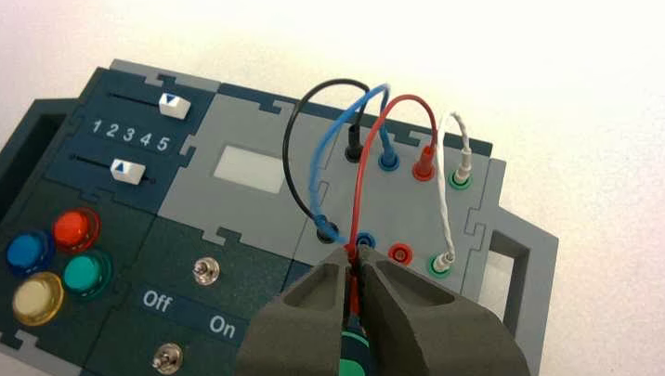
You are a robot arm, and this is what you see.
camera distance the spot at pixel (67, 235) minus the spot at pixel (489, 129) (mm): -100
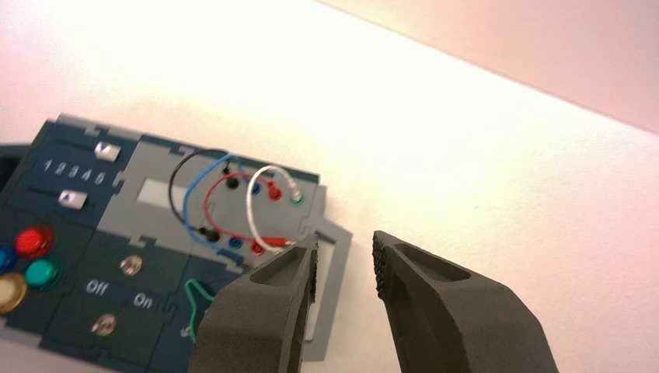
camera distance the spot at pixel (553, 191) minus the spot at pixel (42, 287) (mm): 126
